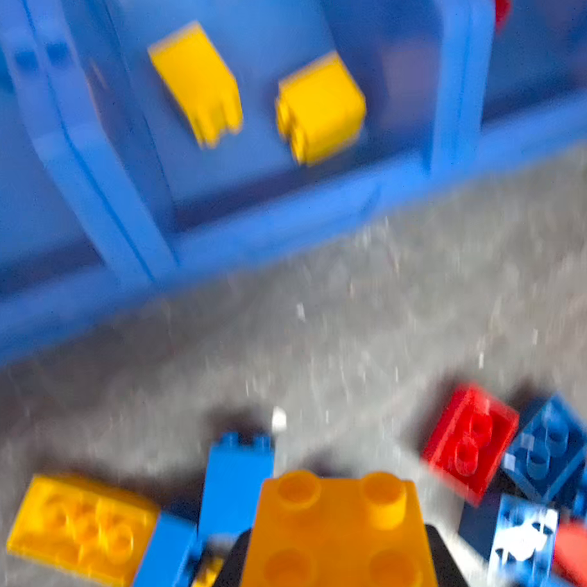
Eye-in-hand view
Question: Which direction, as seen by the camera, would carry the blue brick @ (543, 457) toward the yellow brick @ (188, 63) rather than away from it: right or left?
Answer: left

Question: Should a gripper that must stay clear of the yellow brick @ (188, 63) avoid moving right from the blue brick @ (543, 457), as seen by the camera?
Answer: no

